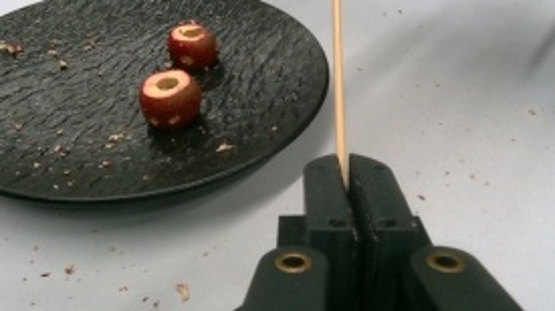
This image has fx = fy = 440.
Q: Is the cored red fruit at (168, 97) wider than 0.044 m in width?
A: No.
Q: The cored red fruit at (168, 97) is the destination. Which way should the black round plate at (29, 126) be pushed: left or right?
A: Right.
